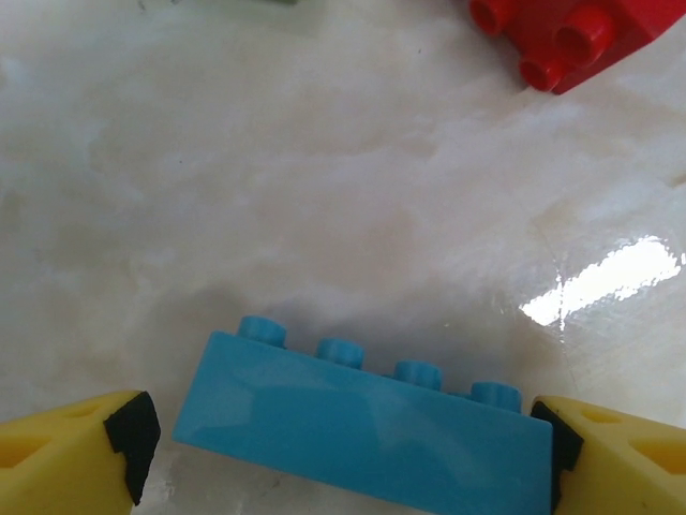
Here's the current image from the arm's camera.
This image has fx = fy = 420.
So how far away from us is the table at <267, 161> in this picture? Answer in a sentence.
That's 9.9cm.
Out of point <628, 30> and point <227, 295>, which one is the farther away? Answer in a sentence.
Point <227, 295> is the farther one.
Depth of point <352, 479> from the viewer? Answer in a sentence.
I'd say 7.0cm.
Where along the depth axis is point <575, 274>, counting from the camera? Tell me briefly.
9.8cm or so.
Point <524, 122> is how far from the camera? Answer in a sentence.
The depth is 9.6cm.
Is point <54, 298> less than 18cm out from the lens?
Yes.
